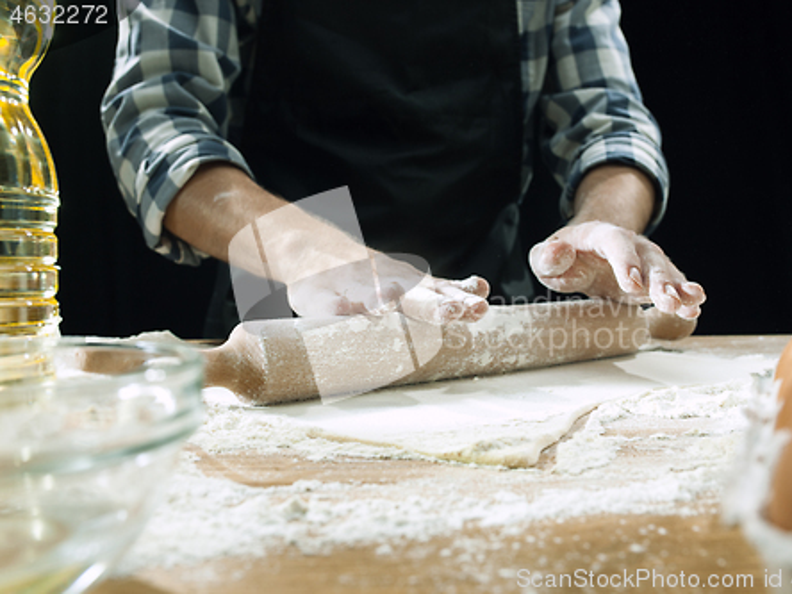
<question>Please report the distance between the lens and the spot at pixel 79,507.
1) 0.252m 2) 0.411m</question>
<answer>1</answer>
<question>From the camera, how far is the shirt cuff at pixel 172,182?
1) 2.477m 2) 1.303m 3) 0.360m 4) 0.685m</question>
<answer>4</answer>
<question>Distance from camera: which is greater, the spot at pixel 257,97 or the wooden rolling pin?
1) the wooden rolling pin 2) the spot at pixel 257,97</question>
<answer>2</answer>
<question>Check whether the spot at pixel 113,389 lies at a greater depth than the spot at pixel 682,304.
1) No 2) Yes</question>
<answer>1</answer>
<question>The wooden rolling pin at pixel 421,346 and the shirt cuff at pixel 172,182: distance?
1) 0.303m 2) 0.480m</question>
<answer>1</answer>
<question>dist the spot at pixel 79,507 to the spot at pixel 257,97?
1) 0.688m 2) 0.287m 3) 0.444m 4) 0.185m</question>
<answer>1</answer>
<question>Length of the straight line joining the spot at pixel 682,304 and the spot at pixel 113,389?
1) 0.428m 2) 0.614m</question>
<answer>1</answer>
